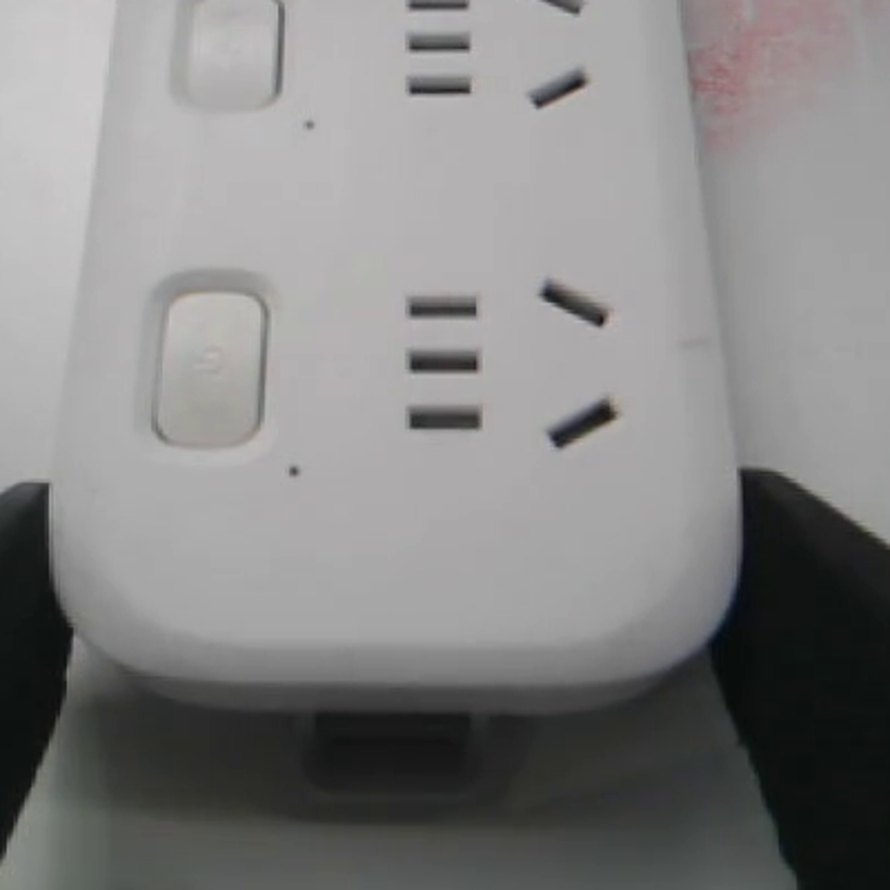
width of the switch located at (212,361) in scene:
0.4 inches
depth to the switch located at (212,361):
4.3 inches
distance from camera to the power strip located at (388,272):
4.4 inches
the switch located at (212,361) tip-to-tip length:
0.6 inches
